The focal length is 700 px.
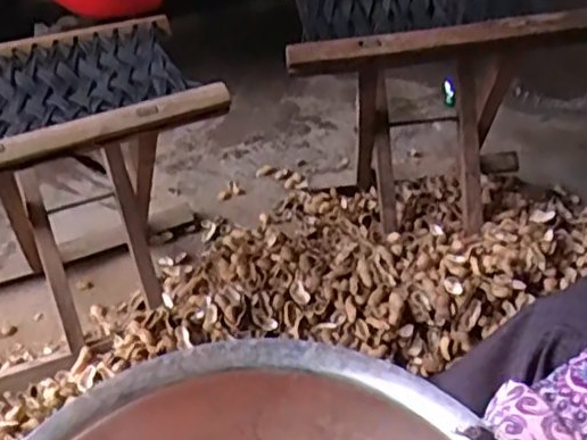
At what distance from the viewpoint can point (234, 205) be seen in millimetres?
1053

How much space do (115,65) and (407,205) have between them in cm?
43.5

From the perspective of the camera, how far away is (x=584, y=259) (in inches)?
33.09

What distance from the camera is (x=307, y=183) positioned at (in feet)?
3.477

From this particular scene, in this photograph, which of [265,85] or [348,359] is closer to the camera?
[348,359]

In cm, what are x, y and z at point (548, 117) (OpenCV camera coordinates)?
(40.3, -16.2, 112.4)

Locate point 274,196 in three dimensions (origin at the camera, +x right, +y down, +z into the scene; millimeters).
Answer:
(-29, -36, 1063)

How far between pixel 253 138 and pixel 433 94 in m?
0.310

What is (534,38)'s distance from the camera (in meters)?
0.672

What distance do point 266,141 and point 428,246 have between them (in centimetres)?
38.6

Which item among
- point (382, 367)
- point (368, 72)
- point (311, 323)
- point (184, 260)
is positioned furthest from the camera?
point (184, 260)

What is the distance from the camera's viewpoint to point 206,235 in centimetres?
100.6

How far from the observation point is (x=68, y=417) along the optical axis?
0.585 m

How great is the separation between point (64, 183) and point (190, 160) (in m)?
0.203

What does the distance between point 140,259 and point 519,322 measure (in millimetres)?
511

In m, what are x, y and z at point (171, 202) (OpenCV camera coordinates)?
(-0.188, -0.026, 1.064)

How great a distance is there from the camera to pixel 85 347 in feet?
2.633

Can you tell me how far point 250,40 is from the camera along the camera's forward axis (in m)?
1.158

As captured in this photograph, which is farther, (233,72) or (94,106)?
(233,72)

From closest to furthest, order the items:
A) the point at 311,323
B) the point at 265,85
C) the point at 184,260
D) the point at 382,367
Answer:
the point at 382,367 → the point at 311,323 → the point at 184,260 → the point at 265,85

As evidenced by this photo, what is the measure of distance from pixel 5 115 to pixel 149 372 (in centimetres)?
29.5

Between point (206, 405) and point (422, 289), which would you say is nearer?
point (206, 405)

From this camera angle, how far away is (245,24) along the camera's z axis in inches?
44.43
